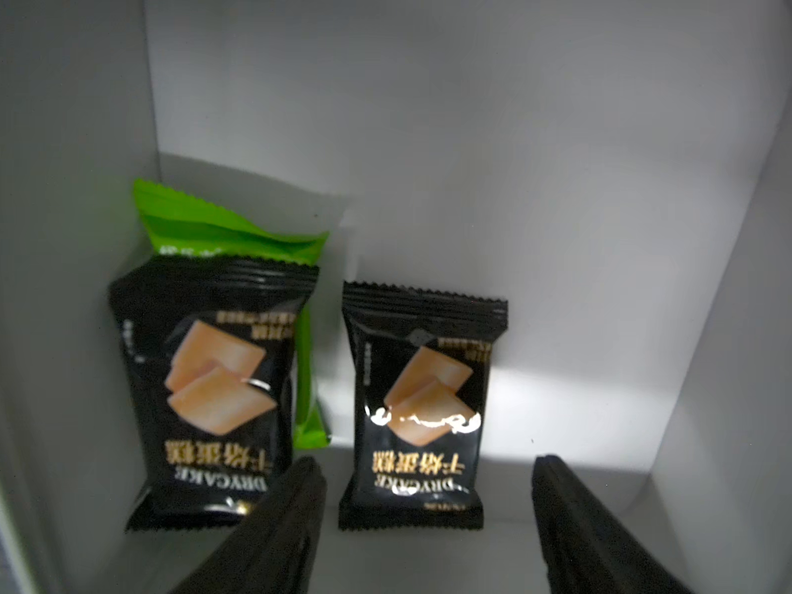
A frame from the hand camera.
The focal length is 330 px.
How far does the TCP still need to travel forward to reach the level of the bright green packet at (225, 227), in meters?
0.030
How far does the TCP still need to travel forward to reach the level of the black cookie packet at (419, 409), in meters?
0.019
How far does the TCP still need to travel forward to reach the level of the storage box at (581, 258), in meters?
0.040
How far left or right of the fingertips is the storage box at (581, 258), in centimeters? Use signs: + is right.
5.4
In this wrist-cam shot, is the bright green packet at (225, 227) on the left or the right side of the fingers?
left
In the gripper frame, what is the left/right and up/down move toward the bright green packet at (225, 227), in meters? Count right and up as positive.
-0.054, 0.060
